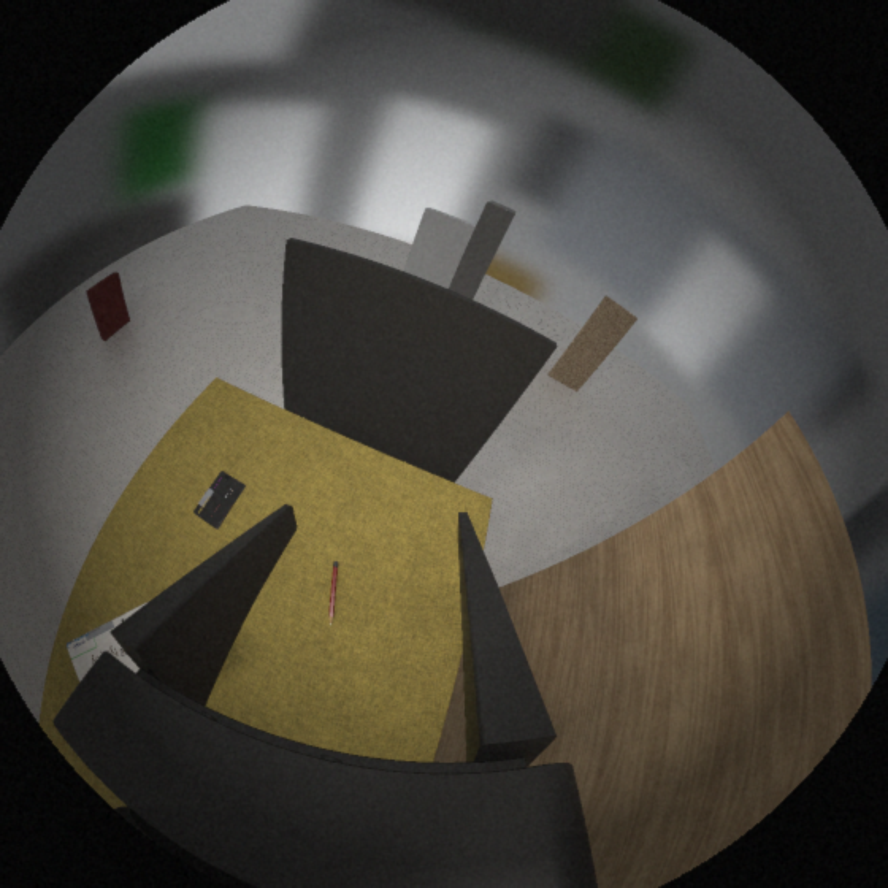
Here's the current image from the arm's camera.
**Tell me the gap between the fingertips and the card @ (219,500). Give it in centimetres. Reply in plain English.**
That's about 36.9 cm.

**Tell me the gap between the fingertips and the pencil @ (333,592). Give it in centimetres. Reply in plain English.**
That's about 27.8 cm.

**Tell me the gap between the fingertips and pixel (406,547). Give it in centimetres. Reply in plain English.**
That's about 30.7 cm.

